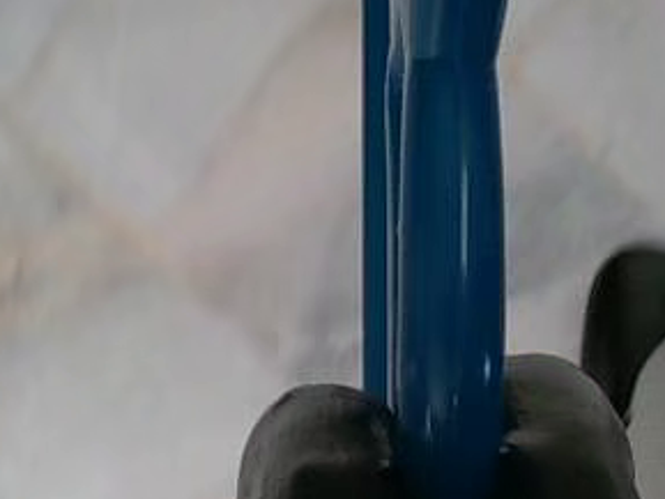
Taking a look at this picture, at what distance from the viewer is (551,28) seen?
0.63 meters

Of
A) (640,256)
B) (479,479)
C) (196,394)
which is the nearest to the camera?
(479,479)

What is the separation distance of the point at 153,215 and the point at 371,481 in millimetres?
620

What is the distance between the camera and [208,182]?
0.67m

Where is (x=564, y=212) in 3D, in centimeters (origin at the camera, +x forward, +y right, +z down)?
(61.9, 15.4, -2.4)

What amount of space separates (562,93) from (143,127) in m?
0.29

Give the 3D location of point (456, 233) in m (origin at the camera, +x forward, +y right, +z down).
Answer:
(0.075, 0.010, -0.001)

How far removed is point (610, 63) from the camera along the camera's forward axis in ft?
2.03

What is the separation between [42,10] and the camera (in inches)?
27.53

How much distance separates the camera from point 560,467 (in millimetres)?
70

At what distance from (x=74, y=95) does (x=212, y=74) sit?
10.3cm

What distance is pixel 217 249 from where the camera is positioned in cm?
66.6

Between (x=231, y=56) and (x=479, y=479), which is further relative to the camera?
(x=231, y=56)

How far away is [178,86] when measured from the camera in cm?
67.6

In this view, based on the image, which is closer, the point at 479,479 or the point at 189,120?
the point at 479,479

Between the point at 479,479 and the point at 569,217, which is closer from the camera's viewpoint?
the point at 479,479

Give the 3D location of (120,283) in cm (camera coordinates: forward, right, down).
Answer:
(67.8, -15.1, 2.6)

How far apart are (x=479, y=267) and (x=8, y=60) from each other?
2.255 ft

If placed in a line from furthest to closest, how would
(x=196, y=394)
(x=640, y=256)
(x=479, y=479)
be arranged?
(x=196, y=394), (x=640, y=256), (x=479, y=479)

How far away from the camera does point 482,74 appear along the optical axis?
7.6cm

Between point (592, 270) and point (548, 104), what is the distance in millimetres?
112

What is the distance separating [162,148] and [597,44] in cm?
30.3

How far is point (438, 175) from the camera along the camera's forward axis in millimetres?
75
